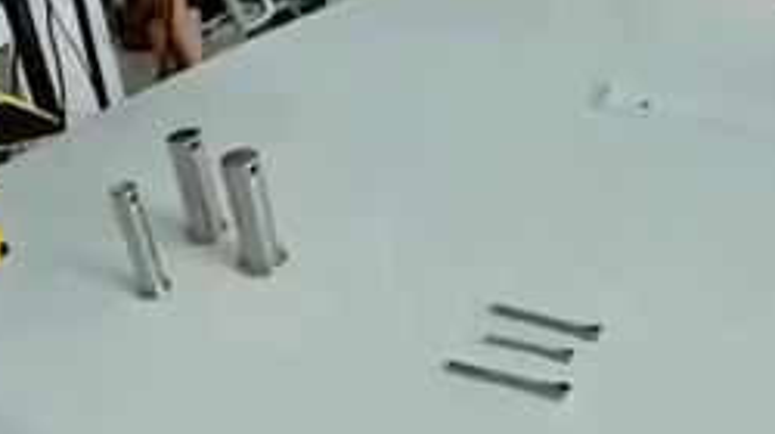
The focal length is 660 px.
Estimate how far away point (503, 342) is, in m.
0.268
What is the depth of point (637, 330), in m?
0.255
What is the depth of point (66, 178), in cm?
50.2
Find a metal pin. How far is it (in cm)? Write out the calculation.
Pixel: (184, 147)
Endpoints: (184, 128), (210, 243)
Span in pixels = sqrt((210 - 184)^2 + (243 - 128)^2) = 118 px
Actual span ≈ 6.9 cm
Depth = focal length * actual span / span in pixels = 660 * 6.9 / 118 = 38.6 cm
